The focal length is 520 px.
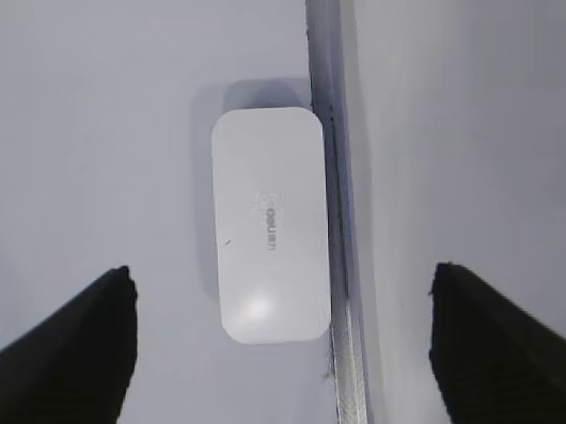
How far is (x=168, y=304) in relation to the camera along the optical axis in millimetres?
319

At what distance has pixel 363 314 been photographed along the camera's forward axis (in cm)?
32.0

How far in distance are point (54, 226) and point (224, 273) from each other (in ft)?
0.362

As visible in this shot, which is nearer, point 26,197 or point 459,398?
point 459,398

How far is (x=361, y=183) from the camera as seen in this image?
0.310 m

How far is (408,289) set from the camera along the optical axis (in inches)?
12.49

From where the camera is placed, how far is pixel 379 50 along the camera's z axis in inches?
11.82

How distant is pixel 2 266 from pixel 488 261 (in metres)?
0.290

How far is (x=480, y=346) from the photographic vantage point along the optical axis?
0.310 ft

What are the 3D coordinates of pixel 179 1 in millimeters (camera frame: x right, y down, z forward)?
(-59, -121, 298)

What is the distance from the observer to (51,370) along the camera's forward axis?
0.271ft

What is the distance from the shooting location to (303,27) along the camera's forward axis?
29.8 cm

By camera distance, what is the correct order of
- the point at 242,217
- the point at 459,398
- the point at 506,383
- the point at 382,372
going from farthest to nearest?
the point at 382,372 > the point at 242,217 > the point at 459,398 > the point at 506,383

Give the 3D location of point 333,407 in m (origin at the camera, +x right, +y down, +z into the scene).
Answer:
(0.030, 0.117, 0.321)

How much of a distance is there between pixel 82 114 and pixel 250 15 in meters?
0.114

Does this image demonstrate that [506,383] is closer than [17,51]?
Yes

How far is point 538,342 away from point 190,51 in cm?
26.2

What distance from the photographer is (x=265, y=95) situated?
30.3 cm

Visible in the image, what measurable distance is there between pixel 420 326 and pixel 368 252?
0.179 ft

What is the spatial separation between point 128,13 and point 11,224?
0.468ft

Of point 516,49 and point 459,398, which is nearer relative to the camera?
point 459,398

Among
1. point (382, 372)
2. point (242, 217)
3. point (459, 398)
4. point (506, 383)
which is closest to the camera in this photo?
point (506, 383)

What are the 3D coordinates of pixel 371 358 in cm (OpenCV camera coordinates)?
(5.3, 8.8, 32.3)
